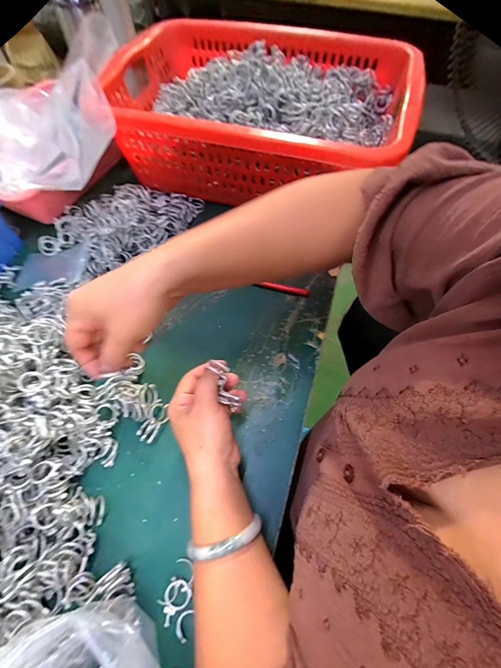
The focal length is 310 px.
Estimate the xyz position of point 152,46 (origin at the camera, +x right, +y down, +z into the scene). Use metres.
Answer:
(-0.163, -0.477, 0.514)

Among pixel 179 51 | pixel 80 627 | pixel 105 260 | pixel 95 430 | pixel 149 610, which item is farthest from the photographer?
pixel 179 51

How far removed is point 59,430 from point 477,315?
376 millimetres

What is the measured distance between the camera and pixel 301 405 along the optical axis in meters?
0.373

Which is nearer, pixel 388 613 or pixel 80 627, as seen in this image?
pixel 388 613

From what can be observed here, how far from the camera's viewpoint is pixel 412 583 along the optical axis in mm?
161

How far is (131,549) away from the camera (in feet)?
1.006

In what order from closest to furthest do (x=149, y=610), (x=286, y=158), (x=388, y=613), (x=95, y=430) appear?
(x=388, y=613) < (x=149, y=610) < (x=95, y=430) < (x=286, y=158)

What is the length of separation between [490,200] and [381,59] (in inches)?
17.15

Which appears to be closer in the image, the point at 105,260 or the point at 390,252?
the point at 390,252

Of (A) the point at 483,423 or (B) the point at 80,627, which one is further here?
(B) the point at 80,627

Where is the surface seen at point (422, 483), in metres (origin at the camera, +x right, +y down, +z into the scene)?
(0.102, 0.088, 0.183)

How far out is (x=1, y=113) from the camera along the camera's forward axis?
49.6cm

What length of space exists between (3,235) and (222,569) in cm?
53.5

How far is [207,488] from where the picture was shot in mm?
266

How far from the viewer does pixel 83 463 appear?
339 millimetres

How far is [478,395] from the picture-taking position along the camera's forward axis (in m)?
0.183

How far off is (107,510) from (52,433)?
0.321 feet

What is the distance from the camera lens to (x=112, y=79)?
0.471m

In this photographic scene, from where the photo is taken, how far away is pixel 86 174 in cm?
40.4

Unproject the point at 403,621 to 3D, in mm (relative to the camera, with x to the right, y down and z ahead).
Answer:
(75, 141, 152)

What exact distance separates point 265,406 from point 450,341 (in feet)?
0.715
